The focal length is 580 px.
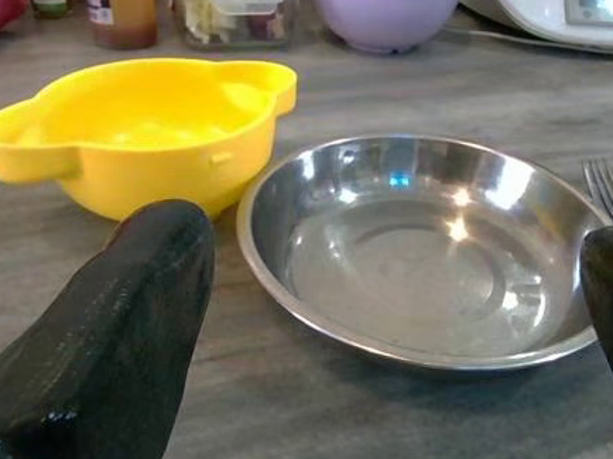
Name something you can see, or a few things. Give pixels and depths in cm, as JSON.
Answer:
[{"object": "plate", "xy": [413, 245], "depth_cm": 26.7}]

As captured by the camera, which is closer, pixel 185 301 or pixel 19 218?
pixel 185 301

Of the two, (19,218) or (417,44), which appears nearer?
(19,218)

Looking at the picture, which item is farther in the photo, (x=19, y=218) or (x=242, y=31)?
(x=242, y=31)

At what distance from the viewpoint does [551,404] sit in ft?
0.654

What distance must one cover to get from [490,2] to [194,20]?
27.9cm

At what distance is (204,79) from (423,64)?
249mm

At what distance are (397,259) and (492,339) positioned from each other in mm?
58

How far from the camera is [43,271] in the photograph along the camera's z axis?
0.825ft

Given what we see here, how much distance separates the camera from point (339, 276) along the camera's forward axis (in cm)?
25.0

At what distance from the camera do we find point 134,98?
30.0 cm

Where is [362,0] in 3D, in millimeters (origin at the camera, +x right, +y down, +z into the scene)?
(45, -187, 455)

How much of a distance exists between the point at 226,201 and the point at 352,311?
74mm

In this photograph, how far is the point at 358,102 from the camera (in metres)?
0.413

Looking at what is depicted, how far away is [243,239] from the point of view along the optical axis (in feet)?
0.738

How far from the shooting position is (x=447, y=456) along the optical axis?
183 mm

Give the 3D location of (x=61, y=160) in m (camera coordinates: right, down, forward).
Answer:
(-0.094, -0.027, 0.228)

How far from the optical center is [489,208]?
278mm
